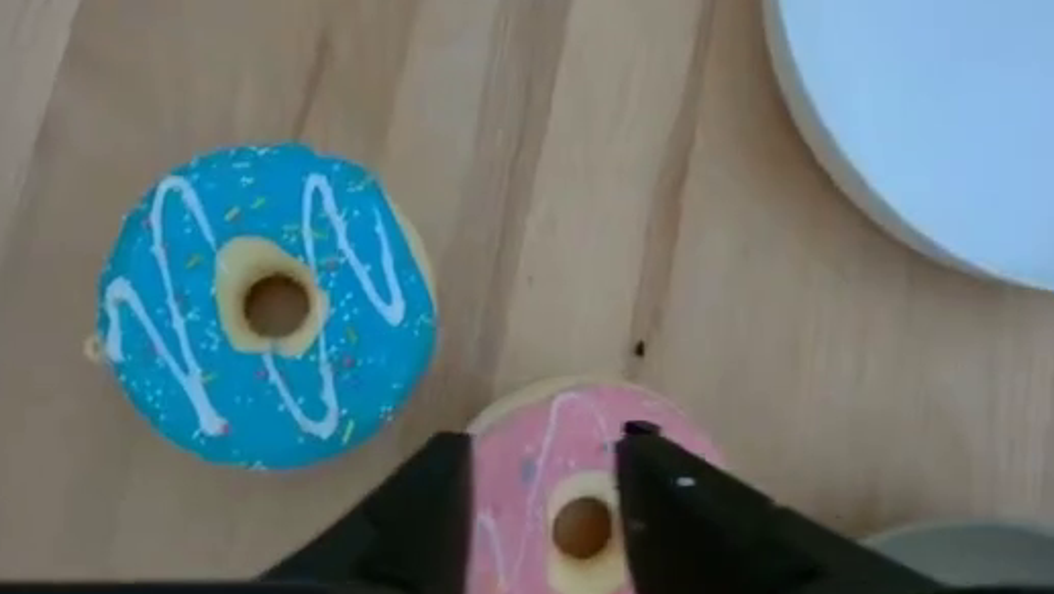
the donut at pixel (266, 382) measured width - 3 in
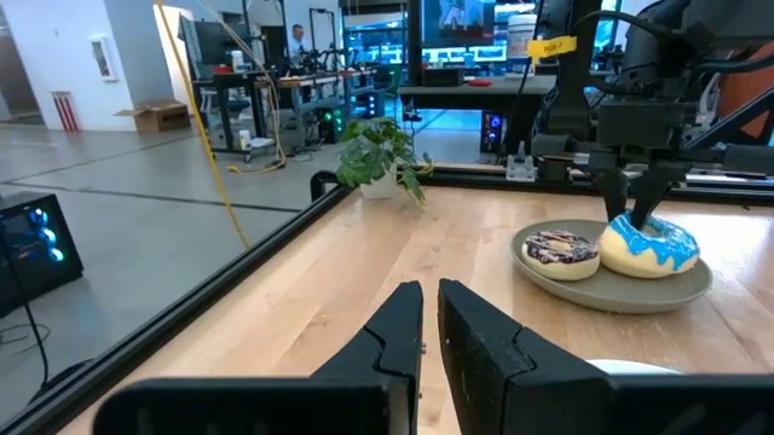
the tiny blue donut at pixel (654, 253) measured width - 2 in
